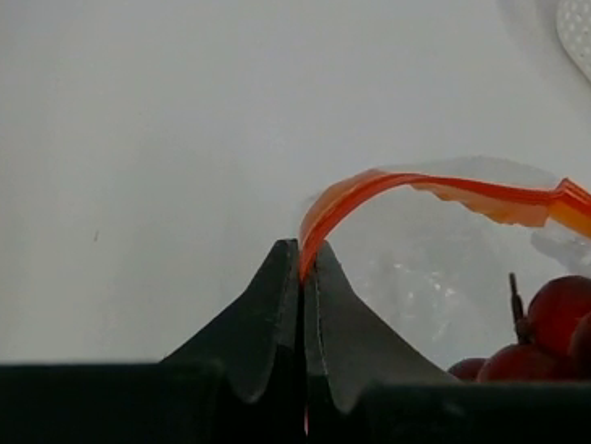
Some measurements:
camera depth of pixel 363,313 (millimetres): 100
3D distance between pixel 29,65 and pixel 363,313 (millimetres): 385
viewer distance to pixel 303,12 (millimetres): 480
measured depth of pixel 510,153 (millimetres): 483
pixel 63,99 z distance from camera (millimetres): 413
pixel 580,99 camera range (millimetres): 516
